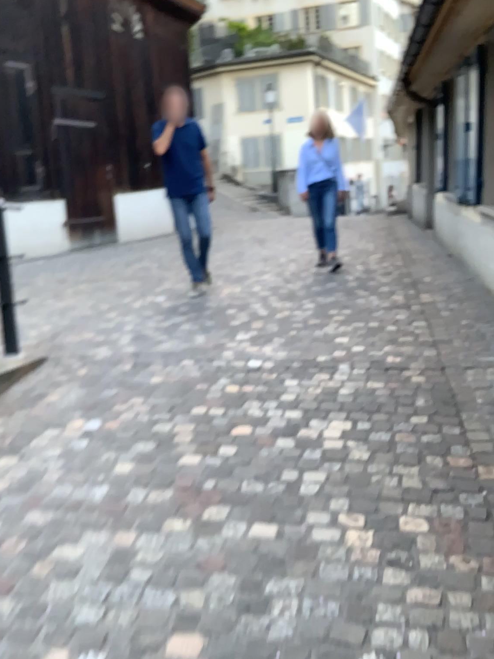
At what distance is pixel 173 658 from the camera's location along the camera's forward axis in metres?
1.91

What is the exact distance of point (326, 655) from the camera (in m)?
1.89

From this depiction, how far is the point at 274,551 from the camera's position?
2353 mm

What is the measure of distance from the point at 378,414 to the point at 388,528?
976 mm

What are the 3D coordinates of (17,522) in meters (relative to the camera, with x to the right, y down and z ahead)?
(-0.85, 0.71, 2.63)

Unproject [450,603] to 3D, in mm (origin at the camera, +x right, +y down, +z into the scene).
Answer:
(585, 786, 2047)

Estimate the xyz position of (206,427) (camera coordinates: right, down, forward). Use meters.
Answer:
(-0.19, 0.46, 3.35)

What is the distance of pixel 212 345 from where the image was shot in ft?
15.0

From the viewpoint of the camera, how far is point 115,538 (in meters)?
2.48

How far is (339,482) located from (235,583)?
0.71 metres

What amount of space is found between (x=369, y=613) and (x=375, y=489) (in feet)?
2.29

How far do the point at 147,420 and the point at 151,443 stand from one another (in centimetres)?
26

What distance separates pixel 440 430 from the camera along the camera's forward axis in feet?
10.2

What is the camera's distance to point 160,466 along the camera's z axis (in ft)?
9.79

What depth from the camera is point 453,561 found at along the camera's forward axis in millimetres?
2231

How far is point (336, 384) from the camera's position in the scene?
3.77 metres
